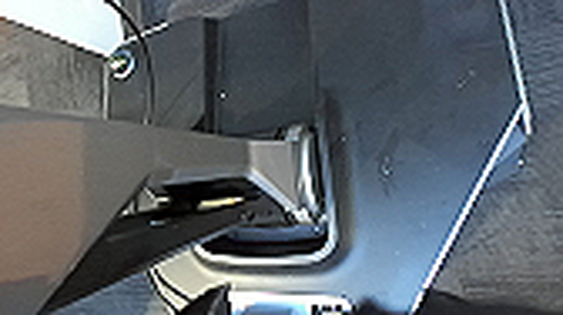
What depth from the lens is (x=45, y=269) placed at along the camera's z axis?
0.099 m

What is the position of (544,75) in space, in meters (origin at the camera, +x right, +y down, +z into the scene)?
(0.542, -0.169, 0.579)

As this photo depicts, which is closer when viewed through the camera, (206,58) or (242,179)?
(242,179)

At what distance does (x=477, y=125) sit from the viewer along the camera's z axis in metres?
0.348

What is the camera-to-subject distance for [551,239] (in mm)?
570

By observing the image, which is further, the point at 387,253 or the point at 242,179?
the point at 387,253

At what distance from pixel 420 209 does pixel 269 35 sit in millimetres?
366

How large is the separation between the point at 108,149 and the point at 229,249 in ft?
1.101

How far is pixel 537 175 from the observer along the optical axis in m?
0.584

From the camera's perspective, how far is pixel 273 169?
0.279 meters

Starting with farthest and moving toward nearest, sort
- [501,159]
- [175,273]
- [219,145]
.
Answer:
[175,273]
[501,159]
[219,145]

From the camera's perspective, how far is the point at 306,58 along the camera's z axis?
46.9cm

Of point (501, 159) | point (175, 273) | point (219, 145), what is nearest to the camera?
point (219, 145)

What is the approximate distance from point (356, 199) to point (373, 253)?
0.070 m

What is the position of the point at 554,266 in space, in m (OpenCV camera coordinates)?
(0.546, 0.207, 0.563)

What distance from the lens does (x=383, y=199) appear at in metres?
0.374

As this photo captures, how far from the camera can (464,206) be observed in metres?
0.342

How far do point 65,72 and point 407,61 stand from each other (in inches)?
43.53

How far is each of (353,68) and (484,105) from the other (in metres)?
0.165

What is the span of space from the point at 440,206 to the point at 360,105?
0.161m

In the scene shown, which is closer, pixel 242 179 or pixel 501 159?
pixel 242 179

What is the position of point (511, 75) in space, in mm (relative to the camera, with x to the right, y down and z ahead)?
(280, -100, 342)

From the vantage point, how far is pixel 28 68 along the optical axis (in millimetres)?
1068
